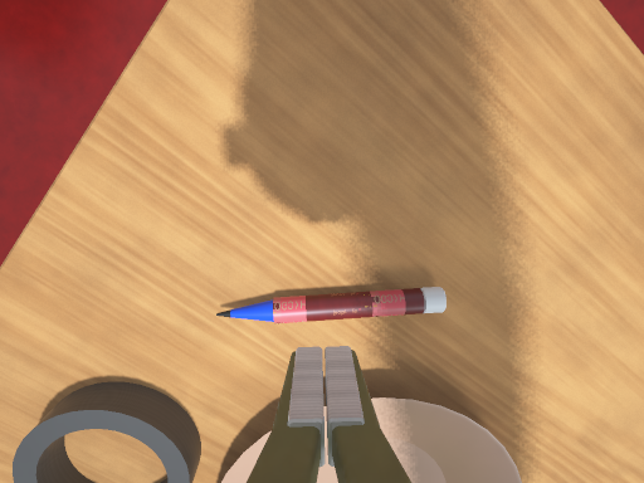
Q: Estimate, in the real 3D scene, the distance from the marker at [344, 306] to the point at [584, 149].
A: The Euclidean distance from the marker at [344, 306] to the point at [584, 149] measures 16.4 centimeters.
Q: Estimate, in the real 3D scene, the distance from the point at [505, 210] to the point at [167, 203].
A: The Euclidean distance from the point at [505, 210] to the point at [167, 203] measures 19.4 centimeters.
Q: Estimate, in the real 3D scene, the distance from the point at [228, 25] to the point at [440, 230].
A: The Euclidean distance from the point at [228, 25] to the point at [440, 230] measures 15.8 centimeters.
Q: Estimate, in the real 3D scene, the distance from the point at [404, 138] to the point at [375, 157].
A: The Euclidean distance from the point at [404, 138] to the point at [375, 157] measures 1.9 centimeters.
